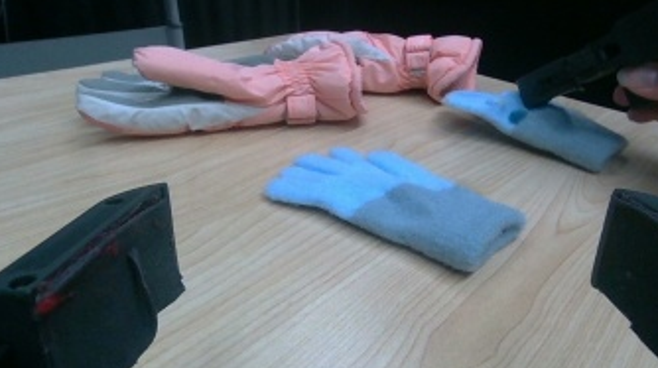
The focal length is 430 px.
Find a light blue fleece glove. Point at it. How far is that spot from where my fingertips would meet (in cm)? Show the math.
Where the fingertips would meet: pixel (381, 215), depth ≈ 11.4 cm
Light blue fleece glove: pixel (371, 189), depth ≈ 23.3 cm
Forward = object depth - fingertip depth = 23.3 - 11.4 = 11.9 cm
Right of the fingertips ≈ 0.5 cm
Down from the fingertips ≈ -0.6 cm
Total distance = √(forward² + right² + down²) = √(11.9² + 0.5² + (-0.6)²) = 11.9 cm
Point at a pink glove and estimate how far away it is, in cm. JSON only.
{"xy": [306, 91], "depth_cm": 31.8}
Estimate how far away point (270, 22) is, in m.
1.665
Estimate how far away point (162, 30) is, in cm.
154.5
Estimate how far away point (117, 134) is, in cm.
31.0
